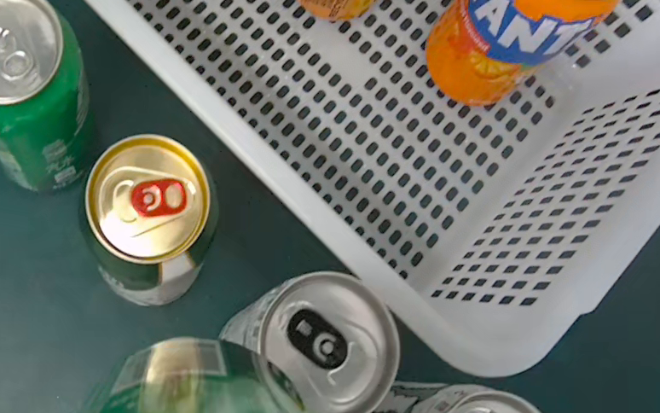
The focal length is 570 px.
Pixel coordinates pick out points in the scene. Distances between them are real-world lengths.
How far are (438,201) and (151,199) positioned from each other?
226mm

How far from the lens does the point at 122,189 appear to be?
0.245m

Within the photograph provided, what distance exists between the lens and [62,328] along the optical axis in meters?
0.323

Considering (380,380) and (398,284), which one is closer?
(380,380)

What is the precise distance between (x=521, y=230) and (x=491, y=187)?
0.055 meters

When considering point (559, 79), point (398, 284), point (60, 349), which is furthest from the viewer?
point (559, 79)

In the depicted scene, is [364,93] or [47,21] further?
[364,93]

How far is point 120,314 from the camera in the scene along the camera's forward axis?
33.7 cm

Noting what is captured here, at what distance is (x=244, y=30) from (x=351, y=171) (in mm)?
115

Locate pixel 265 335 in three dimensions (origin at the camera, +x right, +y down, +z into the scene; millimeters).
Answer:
(-24, 46, 215)

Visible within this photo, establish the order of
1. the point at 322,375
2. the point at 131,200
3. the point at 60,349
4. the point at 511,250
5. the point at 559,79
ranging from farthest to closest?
the point at 559,79 → the point at 511,250 → the point at 60,349 → the point at 131,200 → the point at 322,375

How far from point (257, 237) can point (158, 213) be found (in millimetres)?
134

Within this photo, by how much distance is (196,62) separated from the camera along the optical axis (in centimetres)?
39.0

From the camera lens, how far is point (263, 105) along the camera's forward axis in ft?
1.324

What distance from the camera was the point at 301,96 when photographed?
1.342ft

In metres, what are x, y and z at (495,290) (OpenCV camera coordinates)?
(0.086, 0.046, 0.347)

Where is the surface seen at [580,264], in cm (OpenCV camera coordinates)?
(11.6, 2.9, 32.0)

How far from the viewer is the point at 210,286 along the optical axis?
36.0 cm

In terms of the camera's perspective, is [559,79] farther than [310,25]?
Yes

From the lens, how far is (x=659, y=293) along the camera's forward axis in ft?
1.502

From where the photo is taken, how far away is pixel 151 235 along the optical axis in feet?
0.800

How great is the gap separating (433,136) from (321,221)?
0.174m

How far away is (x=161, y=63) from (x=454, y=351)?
18.5 cm
